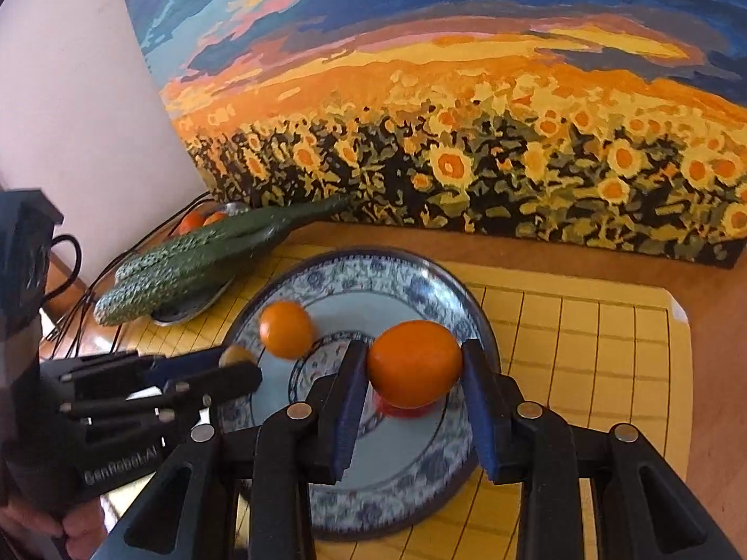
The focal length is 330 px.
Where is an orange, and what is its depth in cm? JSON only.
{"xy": [414, 364], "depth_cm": 10.2}
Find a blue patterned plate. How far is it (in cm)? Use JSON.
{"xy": [408, 465], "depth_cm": 13.6}
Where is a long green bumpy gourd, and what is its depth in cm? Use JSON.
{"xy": [168, 278], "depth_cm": 20.3}
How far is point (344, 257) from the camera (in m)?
0.215
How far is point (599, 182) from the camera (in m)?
0.164
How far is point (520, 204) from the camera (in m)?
0.197
